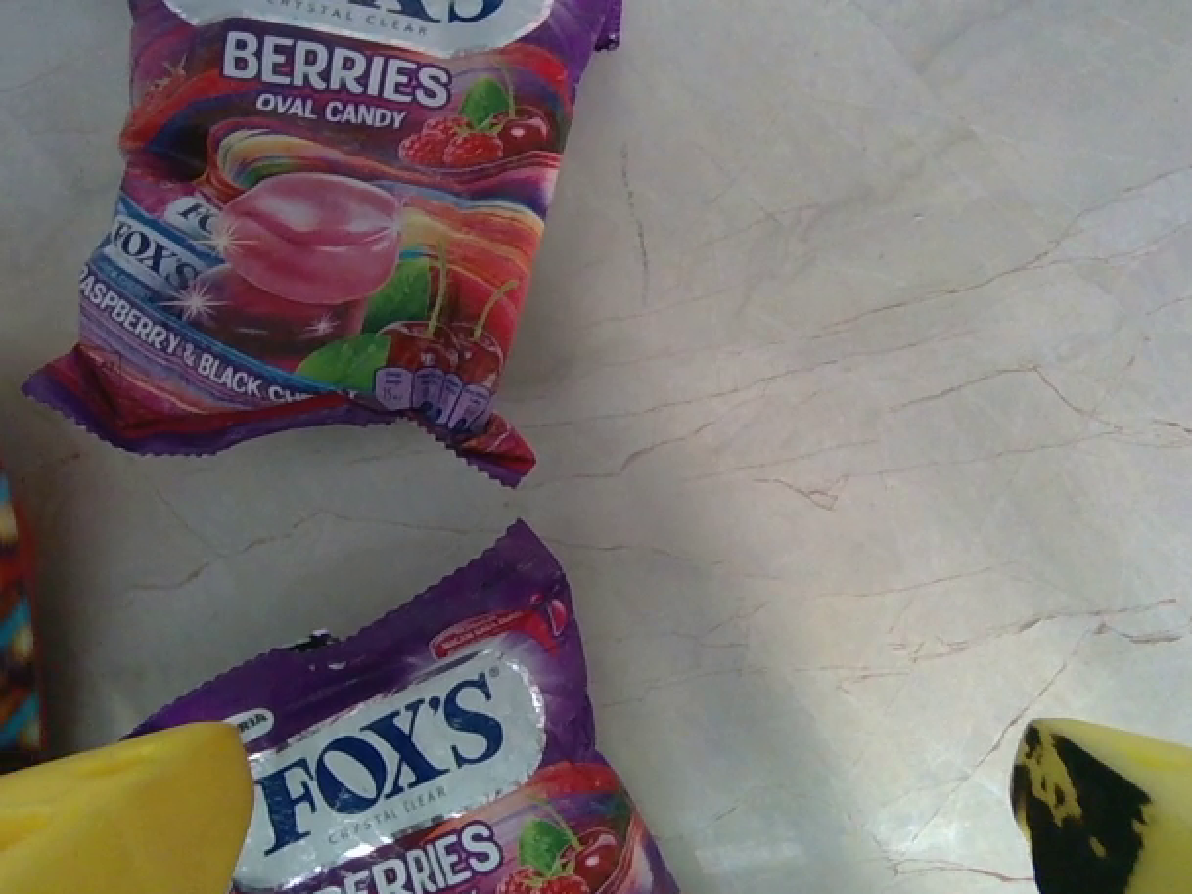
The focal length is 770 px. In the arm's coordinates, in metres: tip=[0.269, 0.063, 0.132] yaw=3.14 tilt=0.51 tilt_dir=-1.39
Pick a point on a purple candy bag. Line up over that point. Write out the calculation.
Purple candy bag: pixel (441, 801)
Where the gripper would land: (672, 617)
Error right in the picture ~ -0.057 m
Error up in the picture ~ -0.041 m
Picture right, in the arm's axes = (cos(yaw), sin(yaw)) = (cos(3.14), sin(3.14)) = (-1.000, 0.002)
Picture up, in the arm's axes = (-sin(yaw), cos(yaw)) = (-0.002, -1.000)
Move = error right * picture right + error up * picture up = -0.057 * (-1.000, 0.002) + (-0.041) * (-0.002, -1.000) = (0.057, 0.041) m
Goal = tip + move = (0.269, 0.063) + (0.057, 0.041) = (0.326, 0.104) m
Length of the move = sqrt(0.057**2 + 0.041**2) = 0.070 m
Lined up before moving (within 0.02 m)? 0.070 >= 0.02, so no
